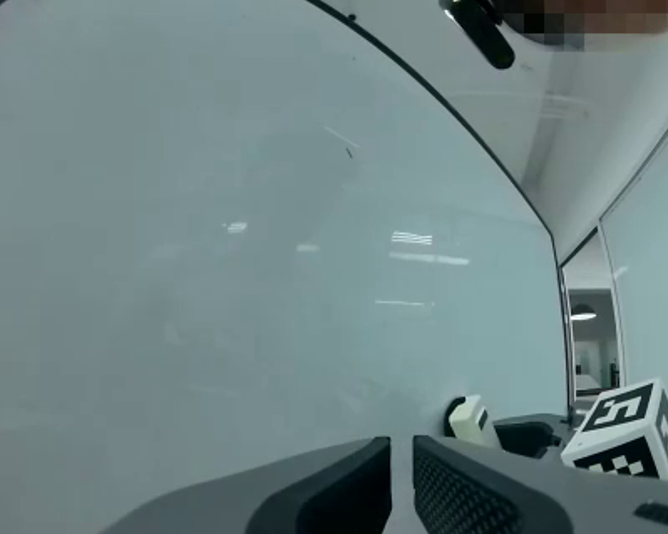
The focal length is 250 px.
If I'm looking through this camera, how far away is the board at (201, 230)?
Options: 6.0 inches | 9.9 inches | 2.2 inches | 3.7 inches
6.0 inches
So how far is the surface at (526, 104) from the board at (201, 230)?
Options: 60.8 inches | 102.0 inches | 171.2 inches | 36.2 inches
102.0 inches
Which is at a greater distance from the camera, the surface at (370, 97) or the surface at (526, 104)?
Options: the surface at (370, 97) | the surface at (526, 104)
the surface at (526, 104)
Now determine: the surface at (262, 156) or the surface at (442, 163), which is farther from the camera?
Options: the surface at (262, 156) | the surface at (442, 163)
the surface at (442, 163)
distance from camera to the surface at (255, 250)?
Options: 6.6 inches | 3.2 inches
6.6 inches
